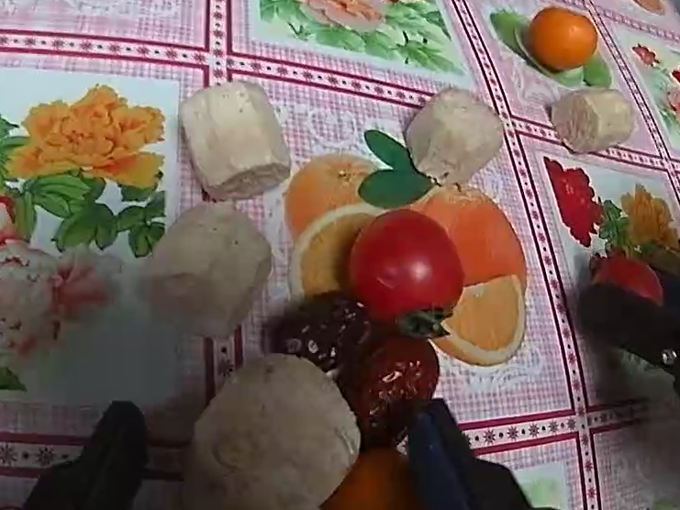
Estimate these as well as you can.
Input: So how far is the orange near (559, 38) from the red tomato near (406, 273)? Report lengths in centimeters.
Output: about 17.6 centimetres
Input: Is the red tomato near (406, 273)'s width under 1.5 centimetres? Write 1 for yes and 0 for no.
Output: 0
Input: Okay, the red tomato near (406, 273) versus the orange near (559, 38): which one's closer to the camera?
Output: the red tomato
